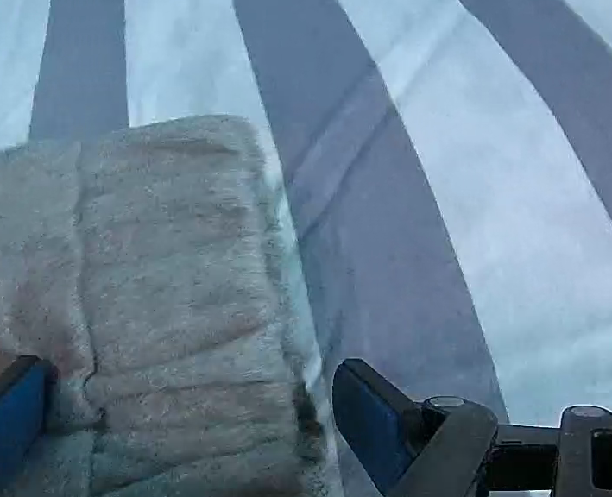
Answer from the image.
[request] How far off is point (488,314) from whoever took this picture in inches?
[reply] 6.5 in.
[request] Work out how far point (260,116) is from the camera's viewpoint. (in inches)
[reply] 8.7 in.
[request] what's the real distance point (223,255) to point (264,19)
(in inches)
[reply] 5.6 in.
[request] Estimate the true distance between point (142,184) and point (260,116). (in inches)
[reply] 2.7 in.
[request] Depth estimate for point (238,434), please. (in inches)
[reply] 5.2 in.
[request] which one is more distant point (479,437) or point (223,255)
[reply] Point (223,255).
